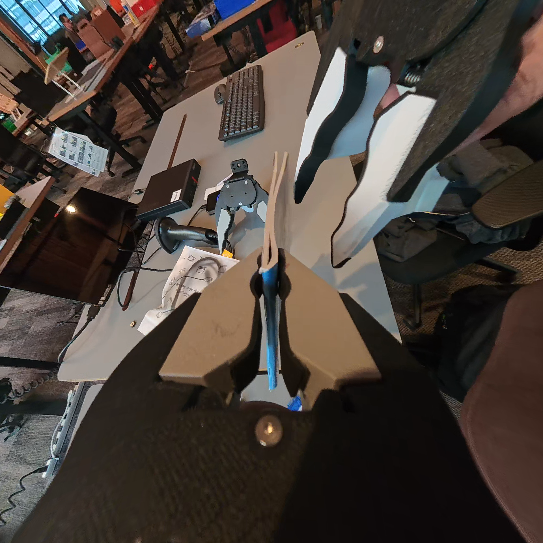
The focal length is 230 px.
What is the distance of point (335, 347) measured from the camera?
2.86 inches

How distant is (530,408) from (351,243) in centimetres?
22.8

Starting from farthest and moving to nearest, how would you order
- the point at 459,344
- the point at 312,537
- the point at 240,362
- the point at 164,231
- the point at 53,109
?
the point at 53,109 > the point at 164,231 > the point at 459,344 > the point at 240,362 > the point at 312,537

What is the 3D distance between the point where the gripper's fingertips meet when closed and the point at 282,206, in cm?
36.3

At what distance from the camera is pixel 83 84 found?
2.267 metres

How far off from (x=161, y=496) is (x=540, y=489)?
12.32 inches

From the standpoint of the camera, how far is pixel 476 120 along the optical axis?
0.272 feet

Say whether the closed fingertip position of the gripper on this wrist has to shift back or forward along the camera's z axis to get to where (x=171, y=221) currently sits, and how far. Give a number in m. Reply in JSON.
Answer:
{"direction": "forward", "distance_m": 0.399}

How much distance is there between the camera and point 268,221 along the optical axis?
0.130 m

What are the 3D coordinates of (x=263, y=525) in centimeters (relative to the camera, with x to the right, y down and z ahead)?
(-0.1, 4.2, 3.8)

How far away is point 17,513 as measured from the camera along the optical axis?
1279 mm

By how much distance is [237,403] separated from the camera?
393 mm

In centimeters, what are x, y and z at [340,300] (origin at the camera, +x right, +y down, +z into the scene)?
(2.8, 1.2, 9.1)

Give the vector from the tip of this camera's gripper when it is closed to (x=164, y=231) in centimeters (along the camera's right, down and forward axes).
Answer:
(-25.0, -7.9, 38.1)

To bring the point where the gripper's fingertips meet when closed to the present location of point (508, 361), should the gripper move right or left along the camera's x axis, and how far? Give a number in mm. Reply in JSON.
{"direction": "right", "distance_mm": 242}

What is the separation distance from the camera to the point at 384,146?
108 millimetres

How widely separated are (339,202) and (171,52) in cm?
588.1

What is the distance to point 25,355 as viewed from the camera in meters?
1.929

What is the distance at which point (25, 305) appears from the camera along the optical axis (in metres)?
2.332

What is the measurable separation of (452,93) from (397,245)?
655mm

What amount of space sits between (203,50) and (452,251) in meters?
5.358

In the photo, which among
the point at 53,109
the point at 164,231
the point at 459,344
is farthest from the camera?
the point at 53,109

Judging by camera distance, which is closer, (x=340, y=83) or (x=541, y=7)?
(x=541, y=7)

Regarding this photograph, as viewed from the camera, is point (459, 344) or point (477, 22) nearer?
point (477, 22)

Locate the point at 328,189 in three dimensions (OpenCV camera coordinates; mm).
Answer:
(123, -176, 491)

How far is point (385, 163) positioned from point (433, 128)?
2.3cm
